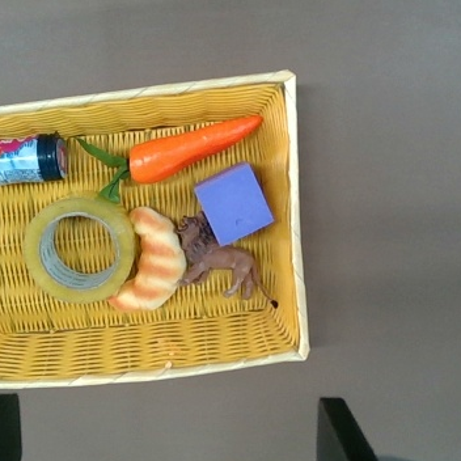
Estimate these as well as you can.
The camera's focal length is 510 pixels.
- Lining up with the yellow basket at (x=101, y=104) — what's the left/right and up/down move for the gripper?
- Left 86 mm, up 136 mm
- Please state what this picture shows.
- The picture shows a yellow woven basket holding several small objects, including a toy carrot, a lion figurine and a roll of tape.
- Moving forward 500 mm along where it's aimed, does the hand stay short of the yellow basket at (x=101, y=104)? Return a boolean.
- False
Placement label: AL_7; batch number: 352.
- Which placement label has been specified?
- AL_7
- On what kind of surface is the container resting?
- It is resting on a plain grey surface.
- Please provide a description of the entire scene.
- A yellow wicker basket with a pale rim extends past the left edge of the view and contains an orange carrot, a purple block, a brown lion figurine, a croissant-shaped item, a roll of tape and a container with a dark cap. The surroundings are plain and grey. Two dark gripper parts are visible along the bottom edge.
